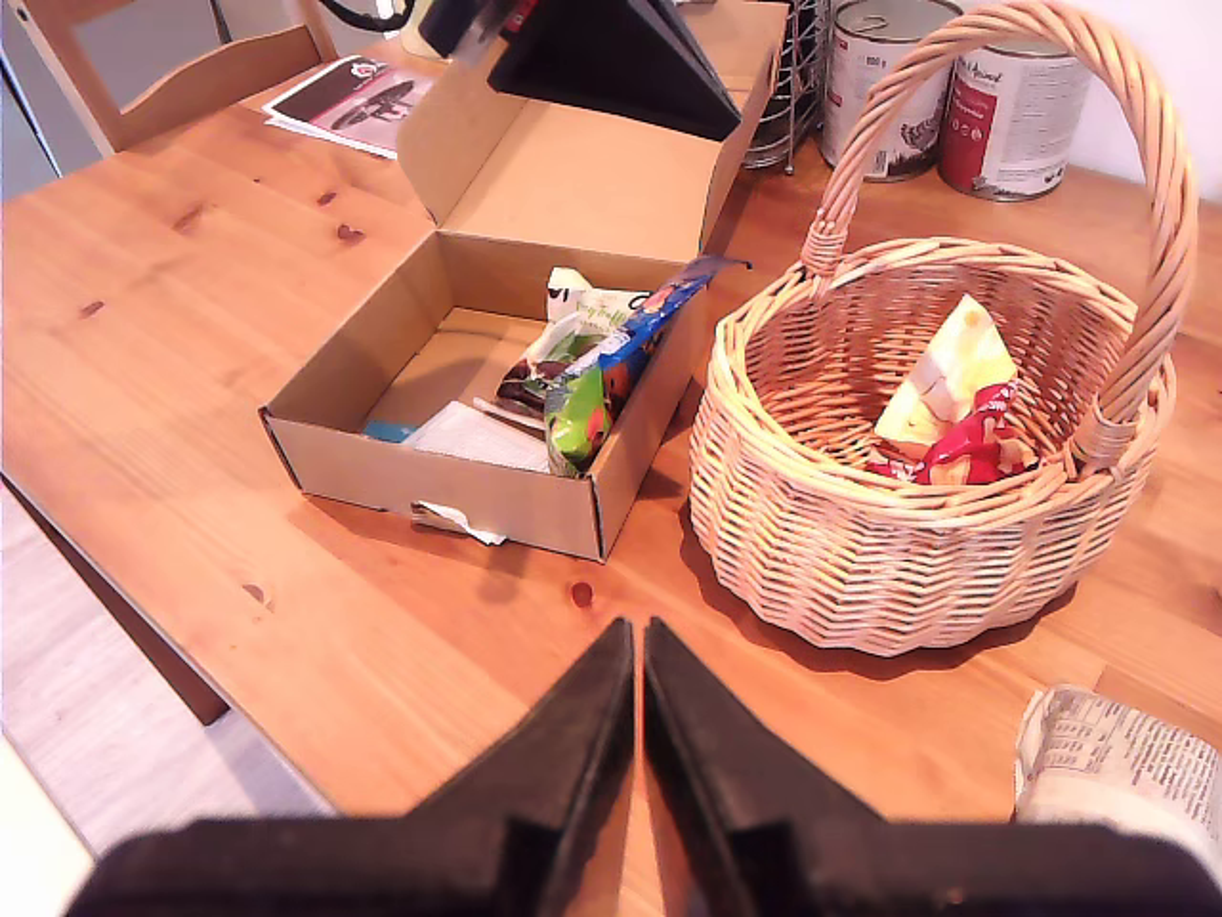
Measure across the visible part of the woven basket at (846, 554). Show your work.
True span ≈ 25.6 cm
Edges: (787, 627), (1151, 70)
Apparent span = √((1151 - 787)² + (627 - 70)²) = 665 px
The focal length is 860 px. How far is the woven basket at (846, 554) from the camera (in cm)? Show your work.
Depth = focal length · true span / apparent span = 860 · 25.6 / 665 = 33.1 cm
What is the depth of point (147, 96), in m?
0.891
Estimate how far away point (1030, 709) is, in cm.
39.0
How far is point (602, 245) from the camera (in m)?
0.569
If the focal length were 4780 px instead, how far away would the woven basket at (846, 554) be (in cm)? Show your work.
Depth = focal length · true span / apparent span = 4780 · 25.6 / 665 = 184.0 cm
